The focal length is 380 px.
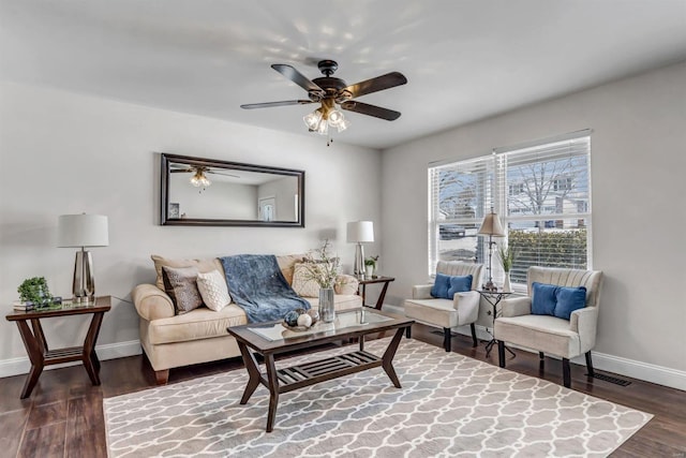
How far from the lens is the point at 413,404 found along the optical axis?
8.77 ft

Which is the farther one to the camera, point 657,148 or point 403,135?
point 403,135

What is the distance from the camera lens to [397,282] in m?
5.63

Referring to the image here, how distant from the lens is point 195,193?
14.0ft

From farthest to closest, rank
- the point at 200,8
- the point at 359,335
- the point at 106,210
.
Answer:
the point at 106,210, the point at 359,335, the point at 200,8

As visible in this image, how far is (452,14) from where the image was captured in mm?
2334

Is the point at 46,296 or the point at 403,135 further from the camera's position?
the point at 403,135

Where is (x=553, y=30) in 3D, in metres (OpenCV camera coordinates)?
(1.39, -1.31, 2.52)

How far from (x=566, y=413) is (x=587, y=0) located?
258cm

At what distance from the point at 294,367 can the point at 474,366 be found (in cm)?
168

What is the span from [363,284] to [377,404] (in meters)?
2.27

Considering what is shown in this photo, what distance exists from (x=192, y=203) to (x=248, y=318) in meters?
1.57

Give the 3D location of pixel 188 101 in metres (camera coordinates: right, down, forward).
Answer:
(-1.55, -1.28, 3.81)

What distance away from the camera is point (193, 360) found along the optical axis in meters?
3.25

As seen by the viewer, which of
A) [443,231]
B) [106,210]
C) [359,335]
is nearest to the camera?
[359,335]

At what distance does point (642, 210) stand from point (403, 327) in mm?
2231

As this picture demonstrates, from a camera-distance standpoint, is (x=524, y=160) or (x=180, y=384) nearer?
(x=180, y=384)

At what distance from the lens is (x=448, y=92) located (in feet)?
11.8

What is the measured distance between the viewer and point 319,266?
3.18m

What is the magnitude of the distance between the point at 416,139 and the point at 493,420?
381 cm

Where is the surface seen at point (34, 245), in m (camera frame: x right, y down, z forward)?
(-2.78, 0.15, 3.44)

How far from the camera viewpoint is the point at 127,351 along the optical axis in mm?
3836

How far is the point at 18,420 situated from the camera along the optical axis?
248 centimetres
